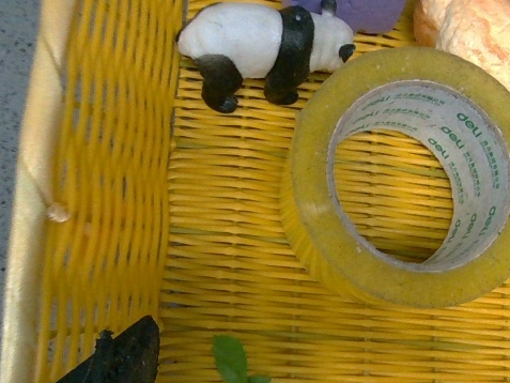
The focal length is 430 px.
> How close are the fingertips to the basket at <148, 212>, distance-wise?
about 4.8 in
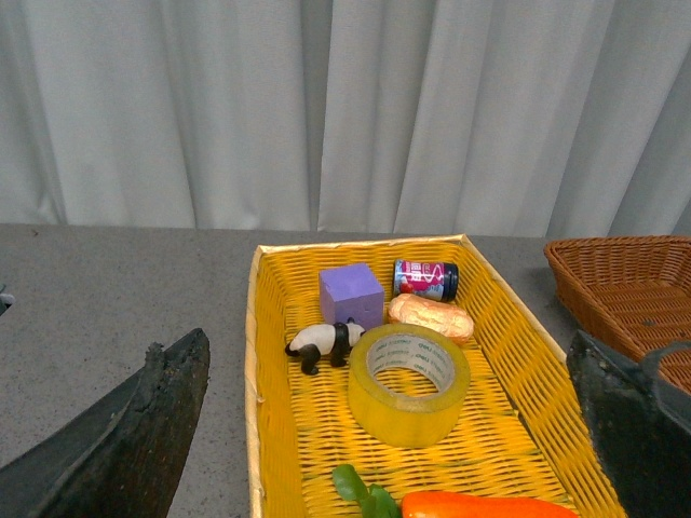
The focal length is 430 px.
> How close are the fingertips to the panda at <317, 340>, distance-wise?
about 13.3 in
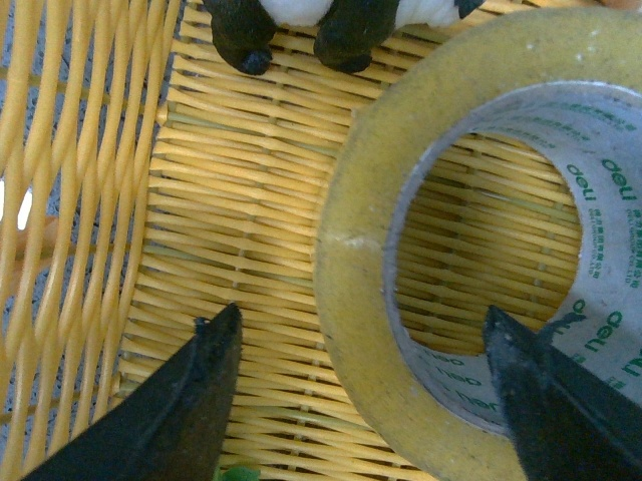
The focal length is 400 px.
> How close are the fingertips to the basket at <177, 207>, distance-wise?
about 2.8 in
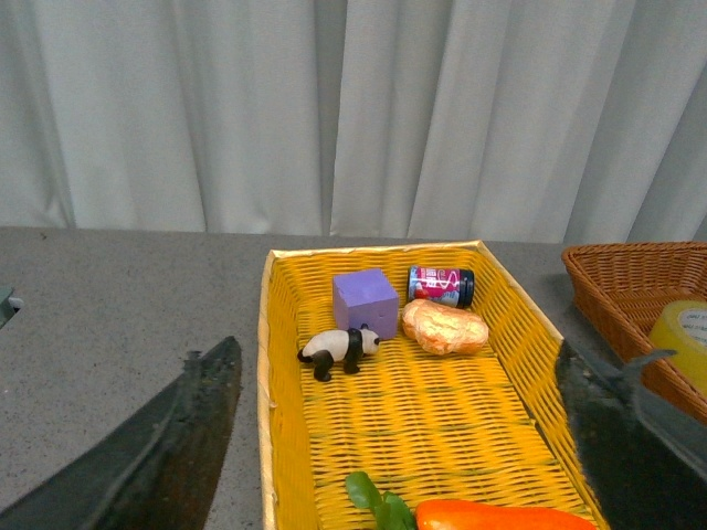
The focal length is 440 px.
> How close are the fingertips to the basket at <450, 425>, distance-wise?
about 13.4 in
